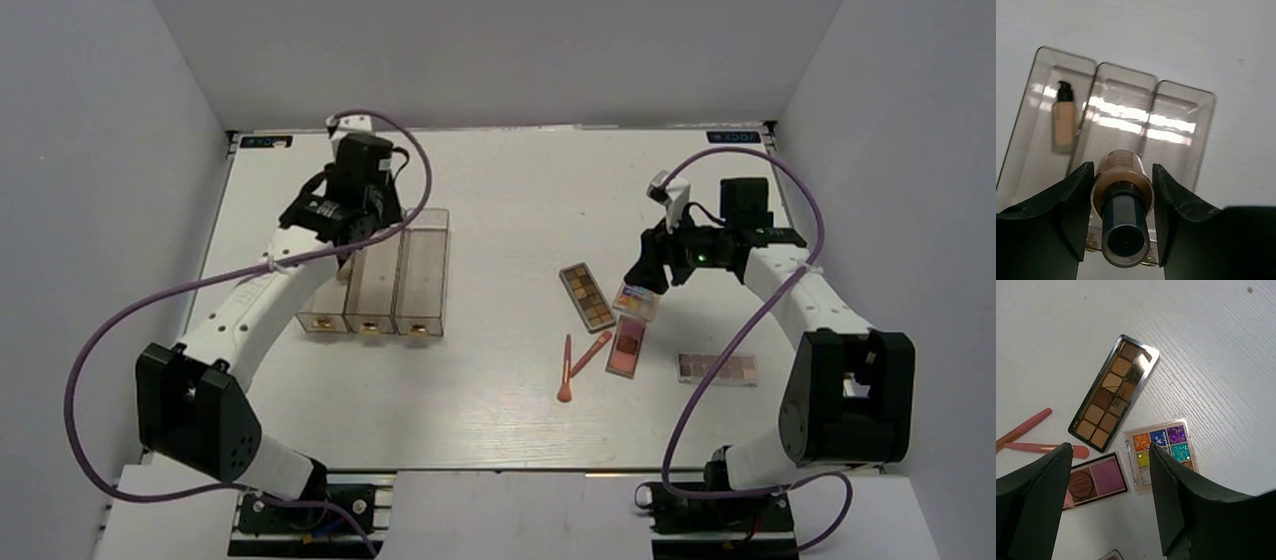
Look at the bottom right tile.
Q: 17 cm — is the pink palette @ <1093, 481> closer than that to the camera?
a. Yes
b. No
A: b. No
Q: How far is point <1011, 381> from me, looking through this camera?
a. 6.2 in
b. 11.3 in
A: b. 11.3 in
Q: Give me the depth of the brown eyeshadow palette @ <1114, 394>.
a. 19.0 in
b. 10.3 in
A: b. 10.3 in
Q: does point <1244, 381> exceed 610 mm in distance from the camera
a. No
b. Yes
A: a. No
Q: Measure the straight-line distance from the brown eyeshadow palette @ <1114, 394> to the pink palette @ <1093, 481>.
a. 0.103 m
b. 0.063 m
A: a. 0.103 m
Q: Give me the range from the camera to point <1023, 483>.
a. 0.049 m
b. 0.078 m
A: b. 0.078 m
